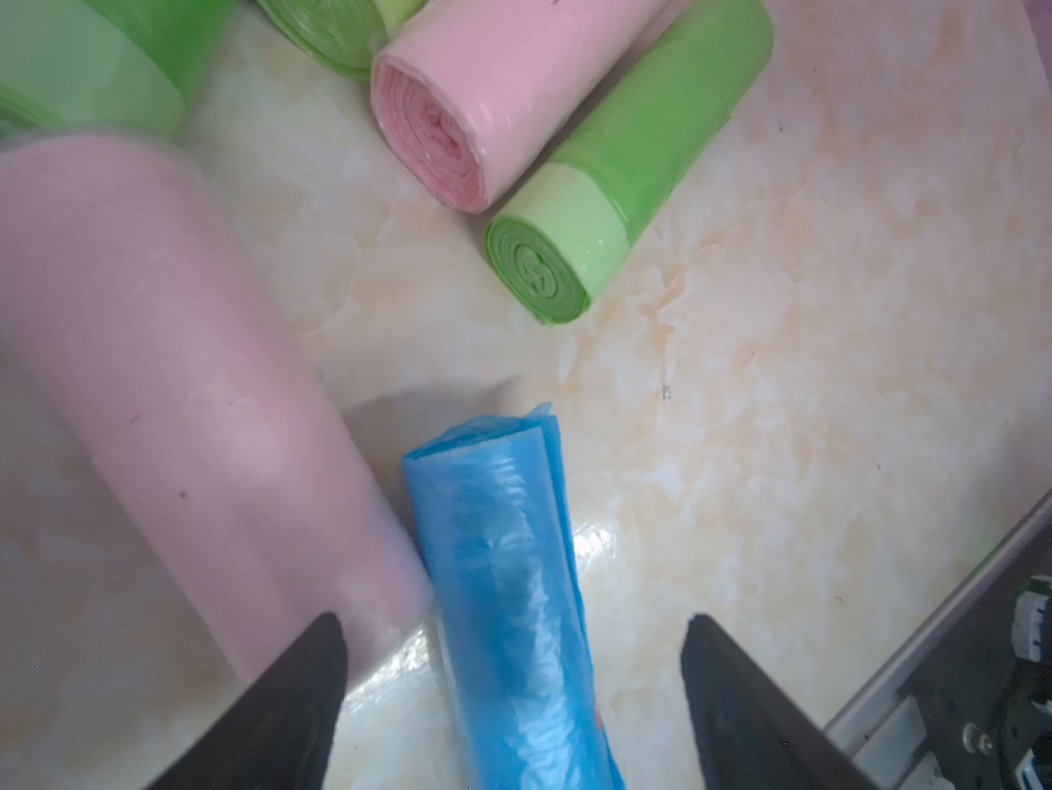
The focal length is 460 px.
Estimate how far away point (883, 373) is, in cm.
25.3
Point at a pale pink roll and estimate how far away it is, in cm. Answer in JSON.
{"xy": [79, 241], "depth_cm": 9.4}
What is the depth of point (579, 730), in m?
0.12
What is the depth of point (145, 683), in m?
0.13
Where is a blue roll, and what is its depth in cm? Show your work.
Pixel: (484, 478)
Opposite edges: (441, 622), (581, 597)
Size in pixels = sqrt((581 - 441)^2 + (622 - 597)^2) = 142 px
Actual size ≈ 3.9 cm
Depth = focal length * actual size / size in pixels = 460 * 3.9 / 142 = 12.6 cm
